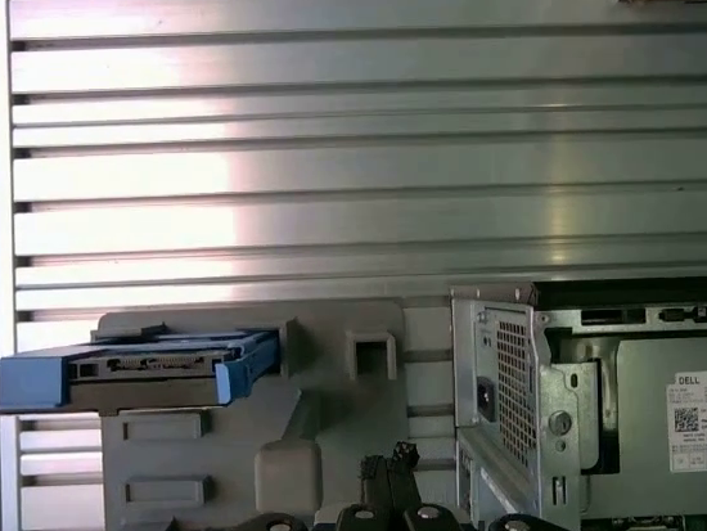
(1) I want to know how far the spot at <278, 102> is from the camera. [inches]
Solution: approximately 14.8 inches
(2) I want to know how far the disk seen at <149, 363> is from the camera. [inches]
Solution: approximately 8.4 inches
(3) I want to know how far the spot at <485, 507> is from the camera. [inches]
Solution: approximately 11.3 inches
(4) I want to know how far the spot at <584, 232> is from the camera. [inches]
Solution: approximately 14.8 inches
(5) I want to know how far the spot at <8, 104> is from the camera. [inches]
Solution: approximately 14.8 inches
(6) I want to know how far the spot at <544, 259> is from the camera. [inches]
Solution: approximately 14.7 inches
